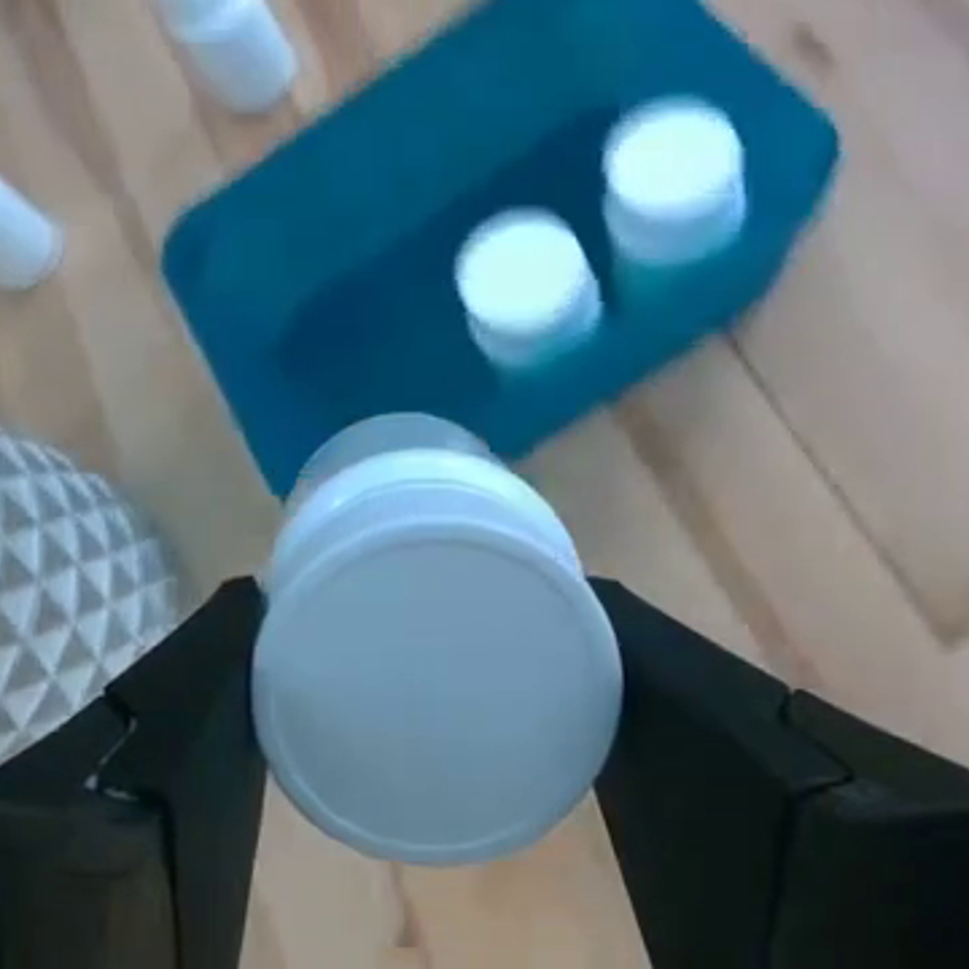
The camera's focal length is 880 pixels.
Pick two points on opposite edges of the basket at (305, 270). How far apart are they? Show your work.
True size ≈ 18.3 cm
Opposite edges: (237, 417), (756, 56)
Size in the image = √((756 − 237)² + (417 − 56)²) = 632 px
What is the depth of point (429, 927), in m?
0.271
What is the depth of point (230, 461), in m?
0.347
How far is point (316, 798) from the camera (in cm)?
8.6
